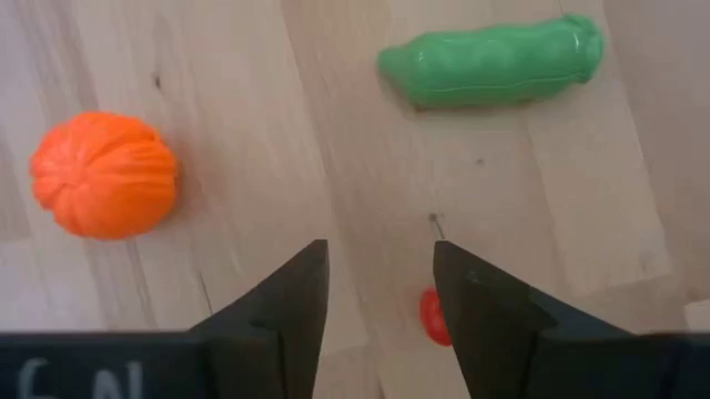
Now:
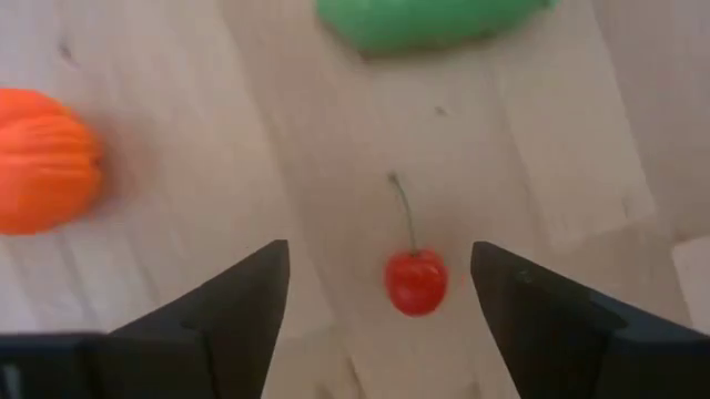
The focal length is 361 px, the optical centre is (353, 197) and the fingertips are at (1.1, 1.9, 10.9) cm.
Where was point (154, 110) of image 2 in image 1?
[228, 139]
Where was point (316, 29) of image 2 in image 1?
[377, 81]
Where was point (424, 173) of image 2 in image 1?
[461, 215]
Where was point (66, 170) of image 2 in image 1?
[156, 188]
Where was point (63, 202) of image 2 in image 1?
[148, 215]
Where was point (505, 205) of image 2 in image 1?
[531, 251]
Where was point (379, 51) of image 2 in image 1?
[432, 106]
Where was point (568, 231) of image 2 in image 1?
[587, 280]
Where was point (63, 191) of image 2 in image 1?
[150, 205]
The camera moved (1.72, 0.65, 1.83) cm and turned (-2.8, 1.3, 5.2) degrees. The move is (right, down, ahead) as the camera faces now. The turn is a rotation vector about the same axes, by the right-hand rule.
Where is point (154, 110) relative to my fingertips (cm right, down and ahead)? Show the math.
In image 1: (228, 139)
Lens distortion: small
With the camera's turn undone = (228, 139) rotated by (2.8, -1.3, -5.2) degrees = (212, 132)
Parallax in x = 212 - 154 = 58 px
Pixels from centre = 212 - 353 = -141 px
Depth = (focal length * move right - pixels from centre * move ahead) / parallax = (361 * 1.72 - (-141) * 1.83) / 58 = (620.92 - (-258.03)) / 58 = 878.95 / 58 = 15.2 cm
Right of the camera = (x - centre x) * depth / focal length = (154 - 353) * 15.2 / 361 = -8.4 cm
Down from the camera = (y - centre y) * depth / focal length = (110 - 197) * 15.2 / 361 = -3.7 cm
From the fingertips = (right, down, depth) - fingertips = (-8.4, -3.7, 15.2) - (1.1, 1.9, 10.9) = (-9.5, -5.6, 4.3) cm
Between the fingers? no
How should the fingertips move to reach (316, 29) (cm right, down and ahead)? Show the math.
In image 1: (377, 81)
Lens distortion: small
With the camera's turn undone = (377, 81) rotated by (2.8, -1.3, -5.2) degrees = (358, 60)
Parallax in x = 358 - 316 = 42 px
Pixels from centre = 358 - 353 = 5 px
Depth = (focal length * move right - pixels from centre * move ahead) / parallax = (361 * 1.72 - 5 * 1.83) / 42 = (620.92 - 9.15) / 42 = 611.77 / 42 = 14.6 cm
Right of the camera = (x - centre x) * depth / focal length = (316 - 353) * 14.6 / 361 = -1.5 cm
Down from the camera = (y - centre y) * depth / focal length = (29 - 197) * 14.6 / 361 = -6.8 cm
From the fingertips = (right, down, depth) - fingertips = (-1.5, -6.8, 14.6) - (1.1, 1.9, 10.9) = (-2.6, -8.7, 3.7) cm
Between the fingers? no
